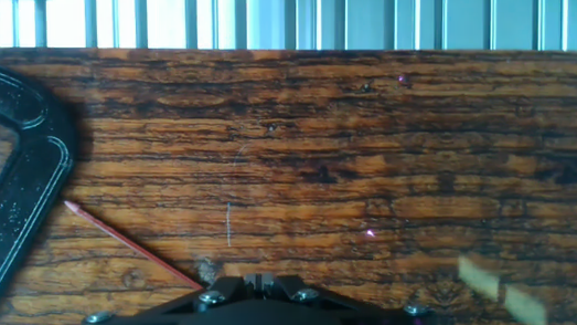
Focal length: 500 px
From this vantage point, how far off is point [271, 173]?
40.2cm from the camera.

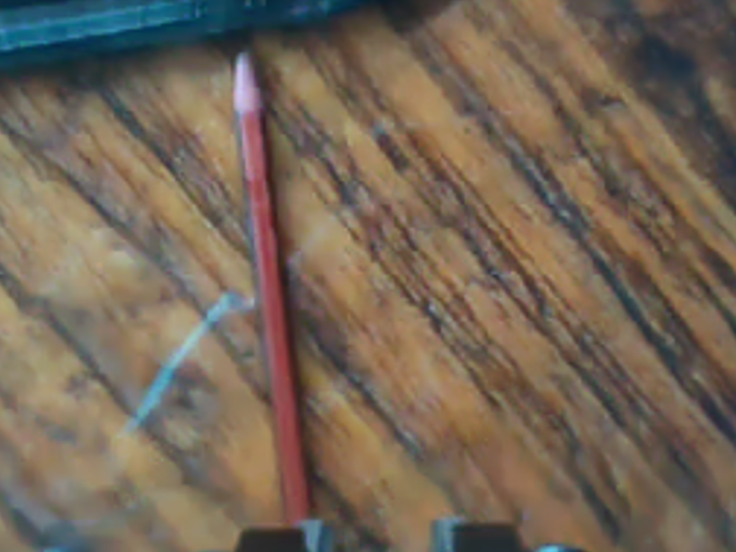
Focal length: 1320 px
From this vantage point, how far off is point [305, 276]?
30.3cm from the camera.

